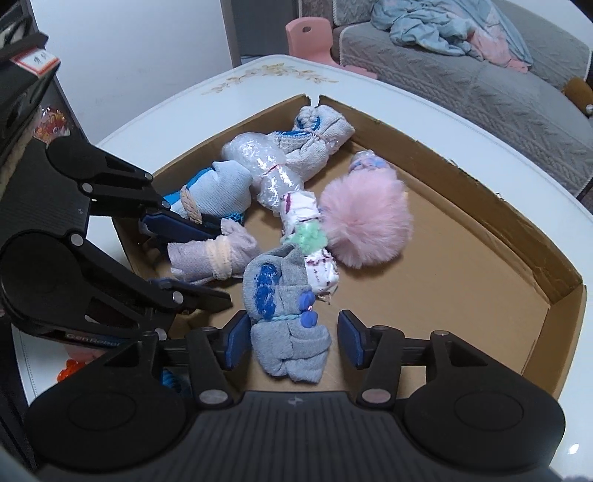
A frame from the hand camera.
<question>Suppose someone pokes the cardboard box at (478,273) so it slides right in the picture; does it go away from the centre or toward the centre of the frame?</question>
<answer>away from the centre</answer>
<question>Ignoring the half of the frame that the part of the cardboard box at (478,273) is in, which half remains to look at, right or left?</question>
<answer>left</answer>
